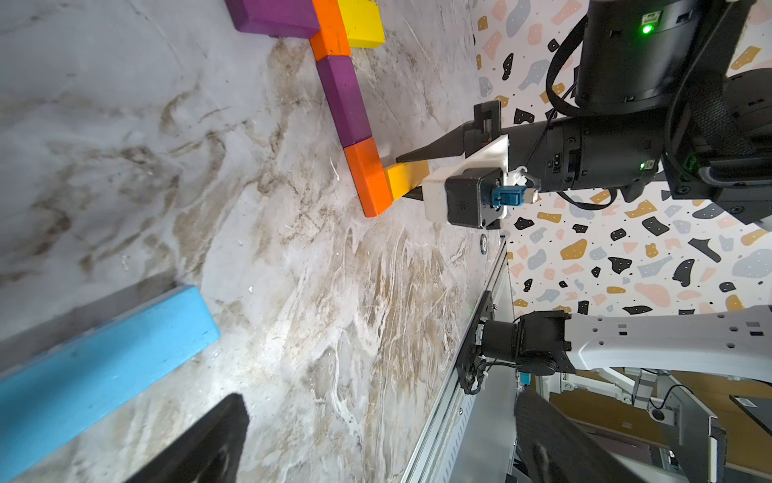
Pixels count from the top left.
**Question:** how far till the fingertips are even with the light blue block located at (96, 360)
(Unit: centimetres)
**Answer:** Along the tool axis, the light blue block located at (96, 360) sits beyond the tool tip by 1cm.

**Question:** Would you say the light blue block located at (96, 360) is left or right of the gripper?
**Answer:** From the hand's current position, the light blue block located at (96, 360) is to the left.

